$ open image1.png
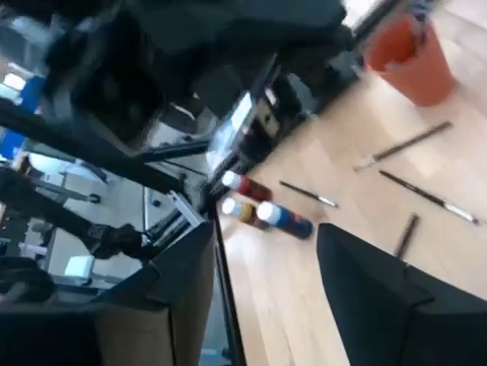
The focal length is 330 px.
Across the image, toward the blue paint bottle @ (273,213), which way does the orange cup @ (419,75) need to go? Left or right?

left

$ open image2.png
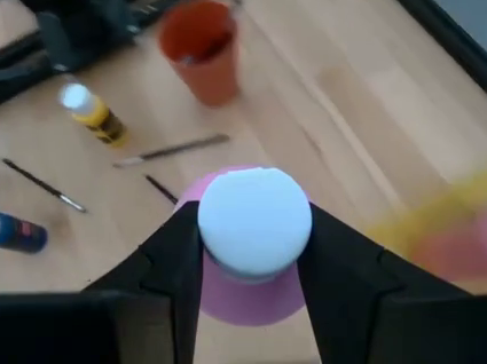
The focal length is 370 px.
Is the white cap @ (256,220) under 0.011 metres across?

No.

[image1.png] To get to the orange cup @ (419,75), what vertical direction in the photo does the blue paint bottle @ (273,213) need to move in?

up

